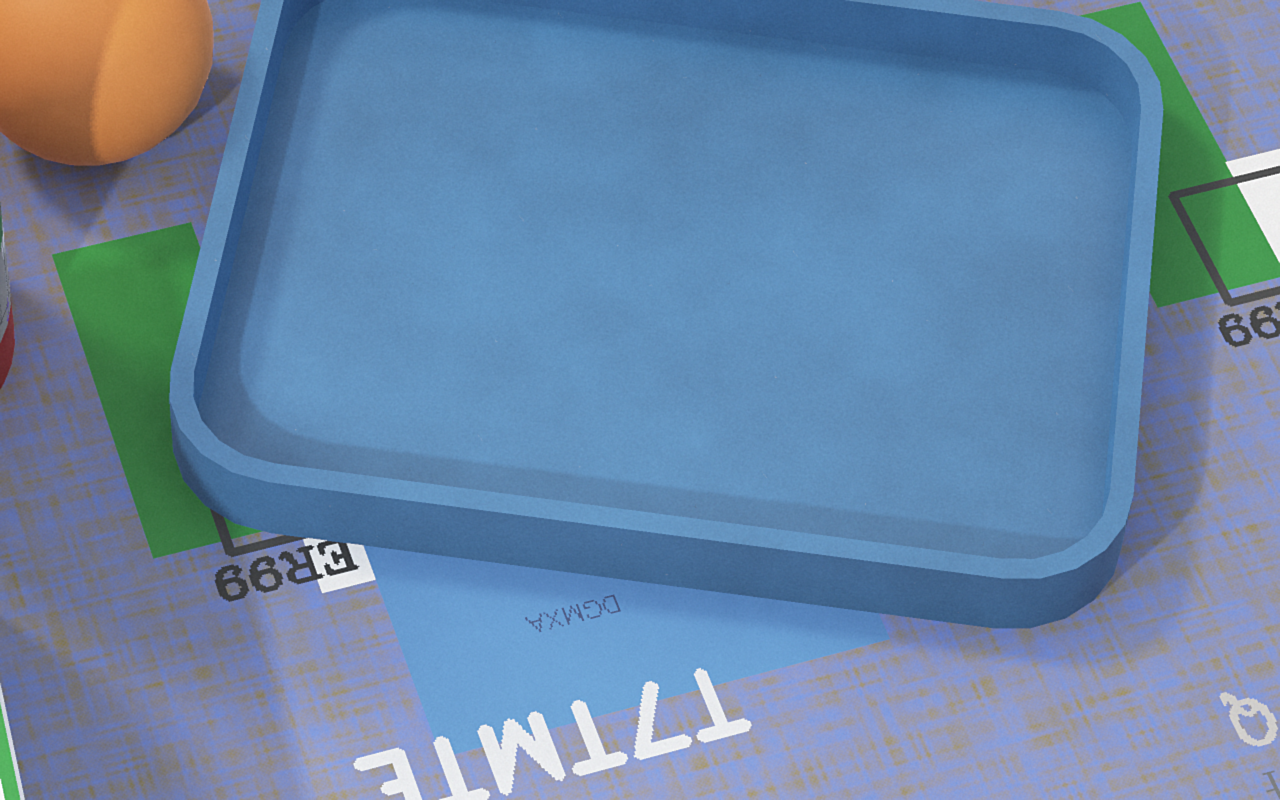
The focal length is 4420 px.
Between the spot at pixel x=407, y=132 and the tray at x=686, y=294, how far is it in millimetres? They're about 83 millimeters apart.
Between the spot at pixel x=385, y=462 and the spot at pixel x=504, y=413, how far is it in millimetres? They're about 31 millimeters apart.
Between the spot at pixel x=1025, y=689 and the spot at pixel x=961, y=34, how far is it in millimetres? They're about 184 millimeters apart.
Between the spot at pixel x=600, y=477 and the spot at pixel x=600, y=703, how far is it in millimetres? They're about 60 millimeters apart.
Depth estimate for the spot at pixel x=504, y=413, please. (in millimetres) Approximately 1022 millimeters.
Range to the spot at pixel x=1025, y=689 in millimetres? Approximately 986 millimeters.
